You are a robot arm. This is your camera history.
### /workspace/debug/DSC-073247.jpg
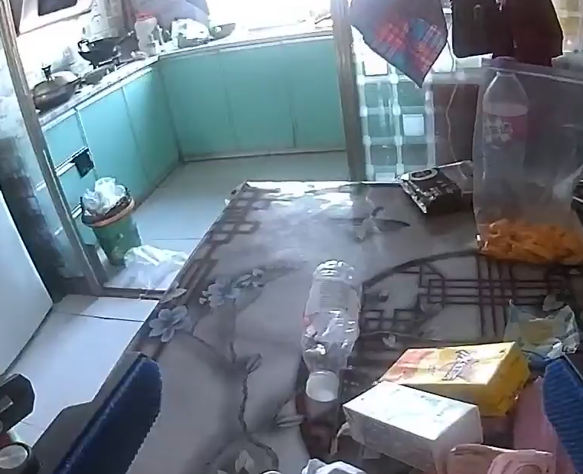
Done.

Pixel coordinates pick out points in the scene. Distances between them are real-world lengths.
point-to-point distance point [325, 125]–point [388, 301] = 2.37m.
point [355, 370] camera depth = 0.49m.
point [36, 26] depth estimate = 2.27m.
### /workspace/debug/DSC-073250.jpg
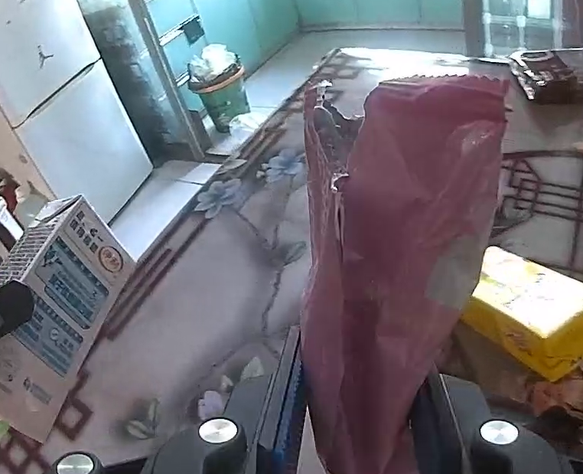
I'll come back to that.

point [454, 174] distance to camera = 0.08m.
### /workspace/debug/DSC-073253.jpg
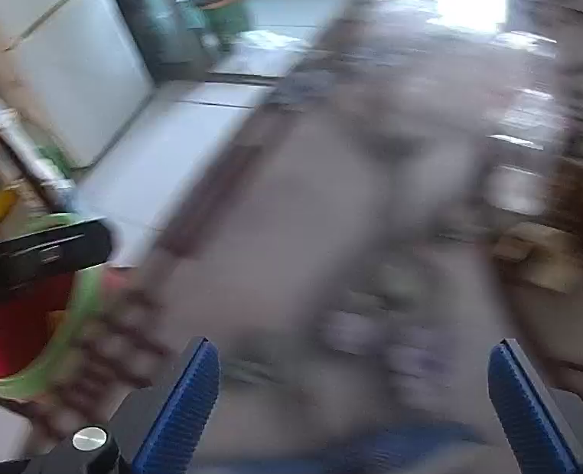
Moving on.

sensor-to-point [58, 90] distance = 1.53m.
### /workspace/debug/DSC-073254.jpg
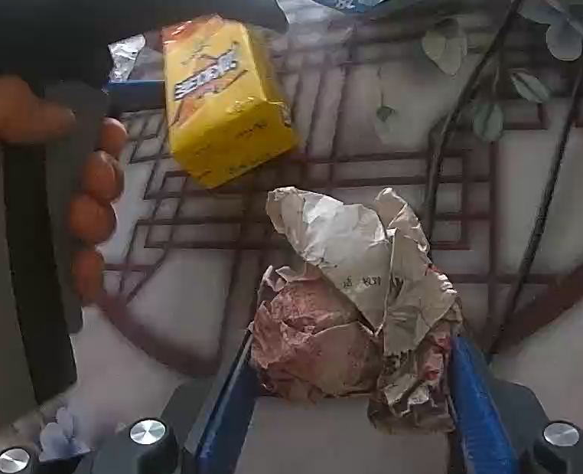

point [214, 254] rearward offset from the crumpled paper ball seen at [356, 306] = 0.13m.
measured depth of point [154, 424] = 0.08m.
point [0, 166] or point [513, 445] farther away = Point [0, 166].
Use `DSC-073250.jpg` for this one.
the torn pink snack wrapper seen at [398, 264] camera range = 0.09m.
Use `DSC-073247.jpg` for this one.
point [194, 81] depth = 2.84m.
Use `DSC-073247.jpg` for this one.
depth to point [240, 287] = 0.65m.
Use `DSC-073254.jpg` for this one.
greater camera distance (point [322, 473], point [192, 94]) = Point [192, 94].
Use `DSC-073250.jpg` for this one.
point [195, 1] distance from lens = 2.12m.
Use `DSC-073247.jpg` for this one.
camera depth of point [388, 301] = 0.57m.
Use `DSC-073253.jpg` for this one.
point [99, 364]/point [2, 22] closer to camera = Point [99, 364].
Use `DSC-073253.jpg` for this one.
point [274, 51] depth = 1.89m.
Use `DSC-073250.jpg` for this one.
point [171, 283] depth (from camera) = 0.48m.
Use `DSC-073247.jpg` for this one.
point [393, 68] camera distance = 1.21m.
